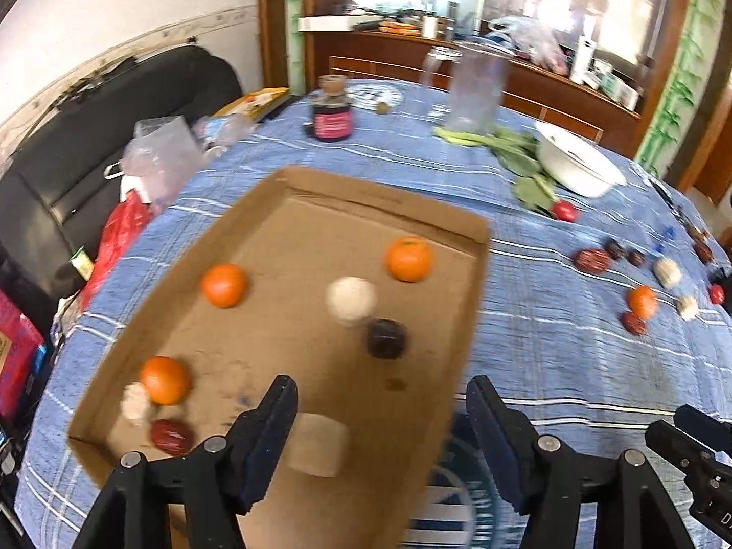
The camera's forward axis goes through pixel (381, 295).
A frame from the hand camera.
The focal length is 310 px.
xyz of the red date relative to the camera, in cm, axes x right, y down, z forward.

-12.5, 8.3, 14.2

